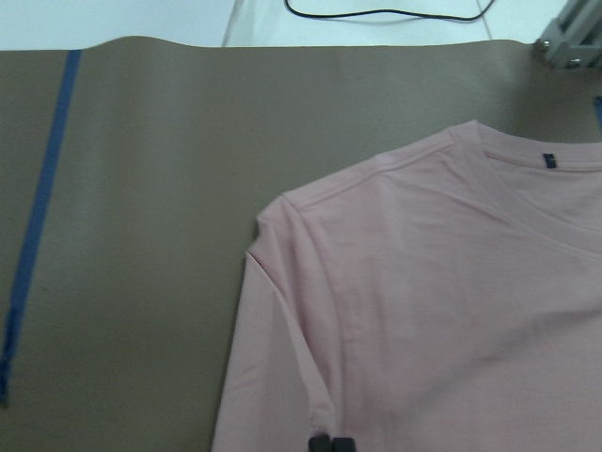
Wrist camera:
**What is the distance between the camera and point 244,91, in cm? No need to be exact.**
32

**Give me the depth of point 92,111. (in cm) No need to be exact.**
31

**From the camera, how far is point 87,425, in cm? No need to be exact.**
23

**Could you estimate how far point 196,180 is from the camera, in cm? No need to be exact.**
29

**At what distance from the camera does point 439,428 appear, in cm? No need to be exact.**
23

**Depth reading at point 54,128, in cm? No need to be exact.**
30

**Between point 439,428 and point 54,128, how far is it, in cm? No need to be exact.**
31

